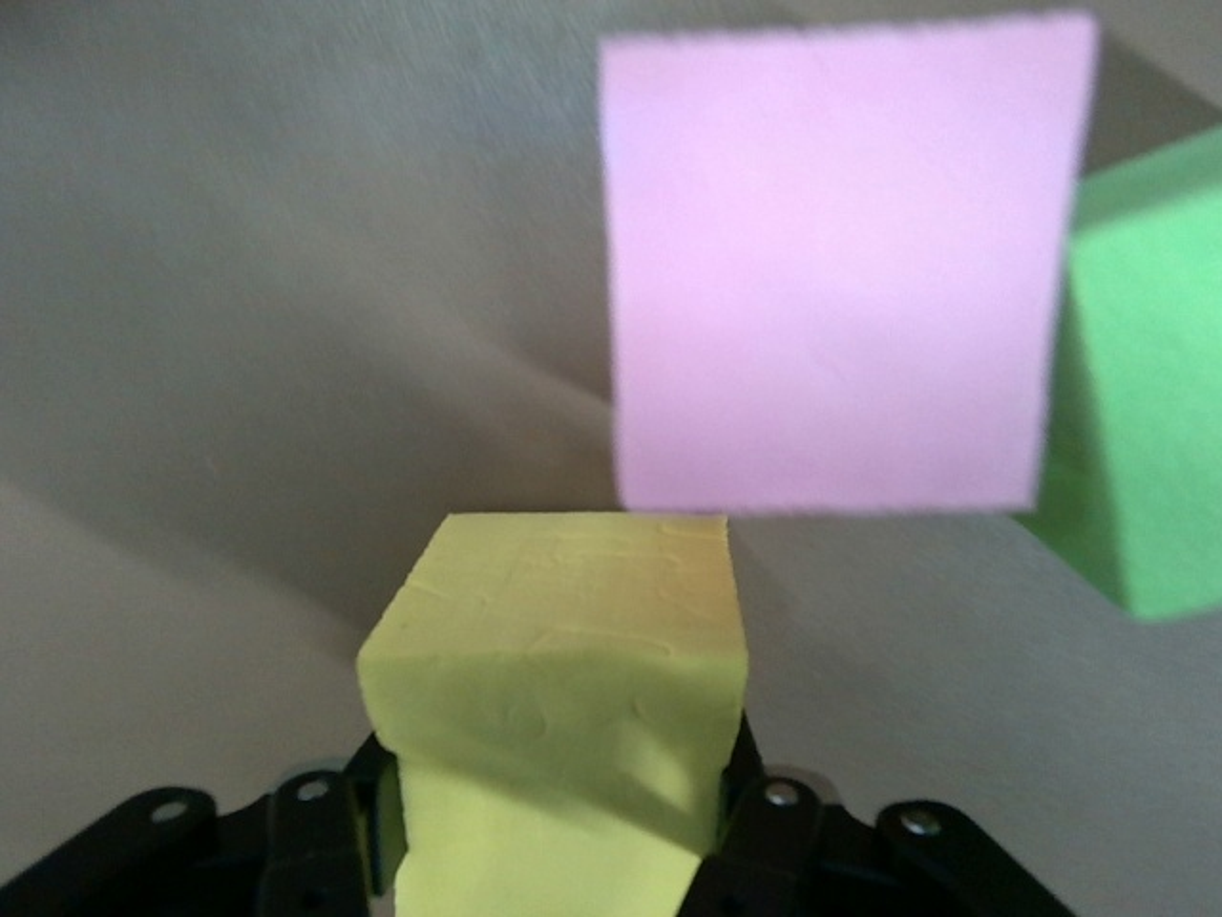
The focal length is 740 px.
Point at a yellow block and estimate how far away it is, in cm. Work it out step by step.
Location: (554, 667)
Edges: (371, 715), (739, 715)
Span in pixels = 739 - 371 = 368 px
Real span ≈ 5.9 cm
Distance from the camera = focal length · real span / span in pixels = 740 · 5.9 / 368 = 11.9 cm
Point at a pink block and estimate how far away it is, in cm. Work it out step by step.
Location: (837, 205)
Edges: (611, 270), (1059, 260)
Span in pixels = √((1059 - 611)² + (270 - 260)²) = 448 px
Real span ≈ 5.9 cm
Distance from the camera = focal length · real span / span in pixels = 740 · 5.9 / 448 = 9.7 cm
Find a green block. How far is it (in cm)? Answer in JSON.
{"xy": [1131, 491], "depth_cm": 10.5}
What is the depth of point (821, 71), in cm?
9.2
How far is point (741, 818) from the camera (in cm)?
10.8
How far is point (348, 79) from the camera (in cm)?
15.1
